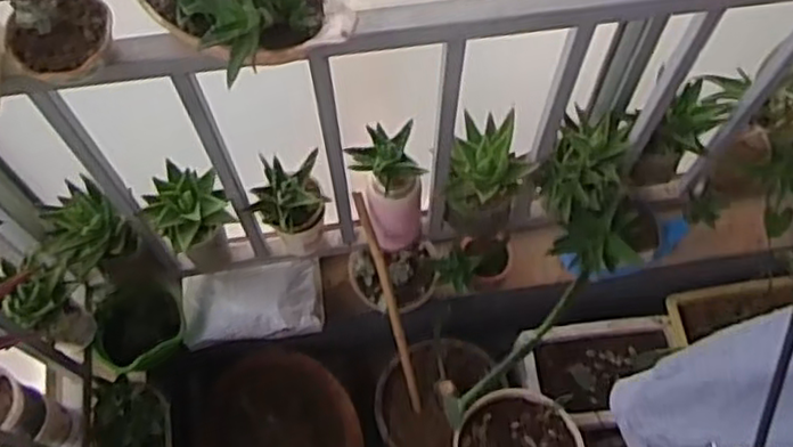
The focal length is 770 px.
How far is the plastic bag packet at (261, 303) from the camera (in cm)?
122.7
